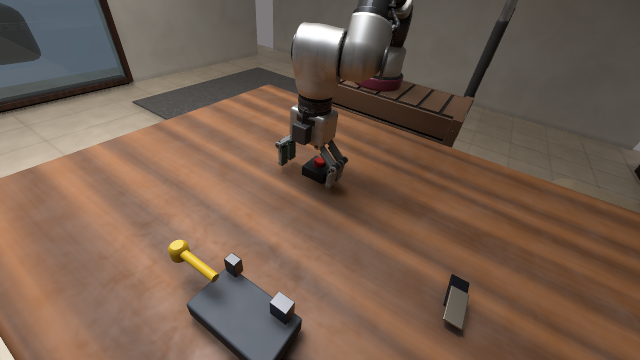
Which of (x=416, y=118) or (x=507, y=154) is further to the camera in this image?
(x=507, y=154)

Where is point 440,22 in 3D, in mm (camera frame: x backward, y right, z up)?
(-3135, 1422, 1858)

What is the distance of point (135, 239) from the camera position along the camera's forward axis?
1.407ft

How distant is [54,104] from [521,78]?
4.686 metres

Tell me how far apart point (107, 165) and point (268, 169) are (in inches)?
13.24

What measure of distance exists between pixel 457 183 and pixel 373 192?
0.221 metres

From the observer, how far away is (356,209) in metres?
0.533

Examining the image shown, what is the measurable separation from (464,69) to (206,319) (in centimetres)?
379.1

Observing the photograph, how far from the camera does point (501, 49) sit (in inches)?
116.34

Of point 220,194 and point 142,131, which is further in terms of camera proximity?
point 142,131

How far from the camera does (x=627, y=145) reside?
278.2cm

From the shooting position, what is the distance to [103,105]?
7.980ft

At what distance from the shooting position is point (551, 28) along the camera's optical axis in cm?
266.8

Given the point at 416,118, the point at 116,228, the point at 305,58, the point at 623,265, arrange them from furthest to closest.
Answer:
the point at 416,118 > the point at 623,265 > the point at 116,228 > the point at 305,58

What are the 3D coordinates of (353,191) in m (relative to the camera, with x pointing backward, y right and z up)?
(-0.576, 0.073, -0.025)

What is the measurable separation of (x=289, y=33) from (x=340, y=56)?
14.653 feet

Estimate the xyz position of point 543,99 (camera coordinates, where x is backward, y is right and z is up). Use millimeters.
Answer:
(-2969, 2497, 899)

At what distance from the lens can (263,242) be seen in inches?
17.66

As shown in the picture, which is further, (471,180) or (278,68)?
(278,68)

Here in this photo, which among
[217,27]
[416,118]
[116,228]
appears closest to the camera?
[116,228]

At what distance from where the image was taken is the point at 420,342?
34.9 cm

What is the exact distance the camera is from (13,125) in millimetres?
2044

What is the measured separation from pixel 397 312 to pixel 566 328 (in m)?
0.247
